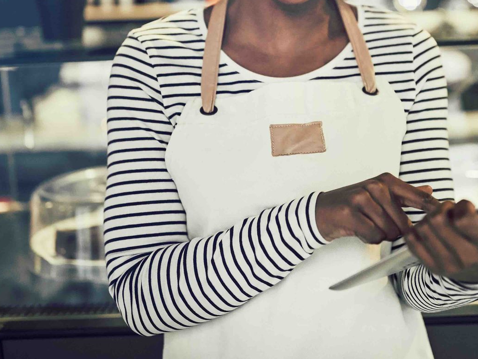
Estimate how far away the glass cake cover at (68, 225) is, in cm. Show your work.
Endpoints: (74, 171), (74, 281)
Physical size ≈ 19.3 cm
Size in the image = 281 − 171 = 110 px
Focal length ≈ 770 px
Distance = focal length × physical size ÷ size in the image = 770 × 19.3 ÷ 110 = 135.1 cm
